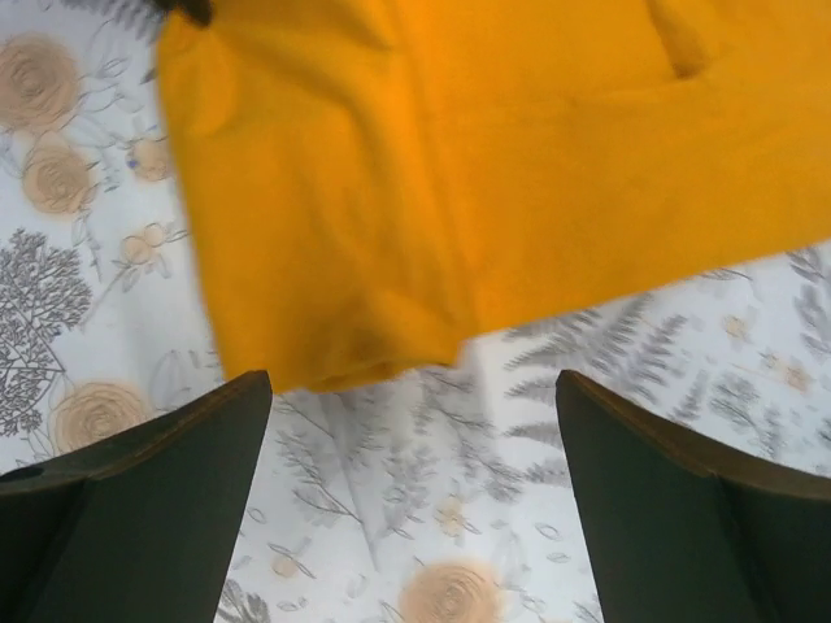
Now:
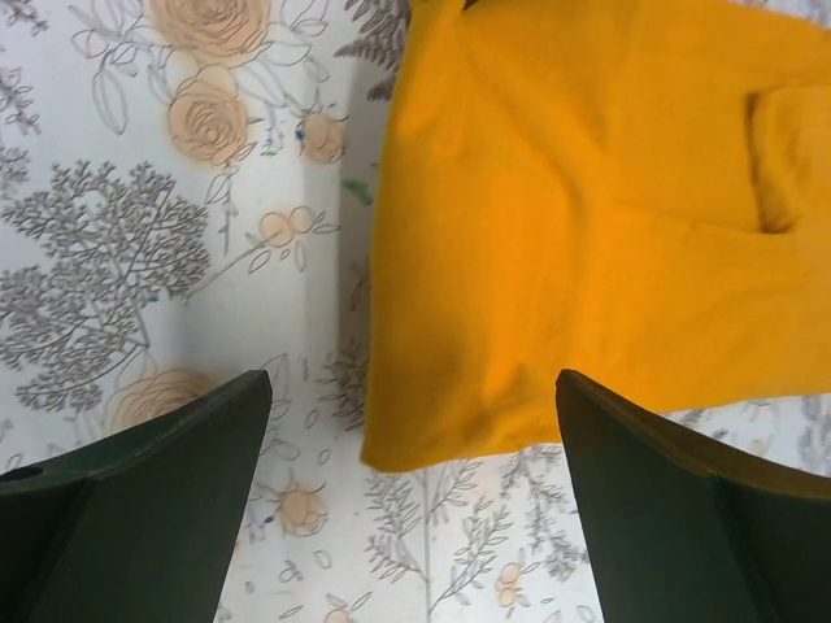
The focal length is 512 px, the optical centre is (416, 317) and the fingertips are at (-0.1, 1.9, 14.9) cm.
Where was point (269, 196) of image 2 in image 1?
[122, 224]
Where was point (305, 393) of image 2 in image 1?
[200, 379]
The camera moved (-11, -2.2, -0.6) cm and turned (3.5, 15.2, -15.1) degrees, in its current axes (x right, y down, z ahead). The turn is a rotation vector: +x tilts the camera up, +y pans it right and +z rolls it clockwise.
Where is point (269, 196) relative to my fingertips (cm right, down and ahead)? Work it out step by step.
Match in image 1: (122, 224)
Lens distortion: small
Corrected for the turn = (122, 224) rotated by (-3.5, -15.2, 15.1) degrees = (-47, 132)
Parallax in x = -47 - 269 = -316 px
Pixels from centre = -47 - 416 = -463 px
Depth = (focal length * move right - pixels from centre * move ahead) / parallax = (512 * (-11) - (-463) * (-0.6)) / (-316) = (-5632 - 277.8) / (-316) = -5909.8 / (-316) = 18.7 cm
Right of the camera = (x - centre x) * depth / focal length = (269 - 416) * 18.7 / 512 = -5.4 cm
Down from the camera = (y - centre y) * depth / focal length = (196 - 317) * 18.7 / 512 = -4.4 cm
Offset = (right, down, depth) - fingertips = (-5.4, -4.4, 18.7) - (-0.1, 1.9, 14.9) = (-5.3, -6.3, 3.8) cm
Is that point where the fingertips would close? no
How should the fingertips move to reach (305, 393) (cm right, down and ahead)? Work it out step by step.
Match in image 1: (200, 379)
Lens distortion: small
Corrected for the turn = (200, 379) rotated by (-3.5, -15.2, 15.1) degrees = (-1, 335)
Parallax in x = -1 - 305 = -306 px
Pixels from centre = -1 - 416 = -417 px
Depth = (focal length * move right - pixels from centre * move ahead) / parallax = (512 * (-11) - (-417) * (-0.6)) / (-306) = (-5632 - 250.2) / (-306) = -5882.2 / (-306) = 19.2 cm
Right of the camera = (x - centre x) * depth / focal length = (305 - 416) * 19.2 / 512 = -4.2 cm
Down from the camera = (y - centre y) * depth / focal length = (393 - 317) * 19.2 / 512 = 2.9 cm
Offset = (right, down, depth) - fingertips = (-4.2, 2.9, 19.2) - (-0.1, 1.9, 14.9) = (-4.1, 1.0, 4.3) cm
Is that point where the fingertips would close? no
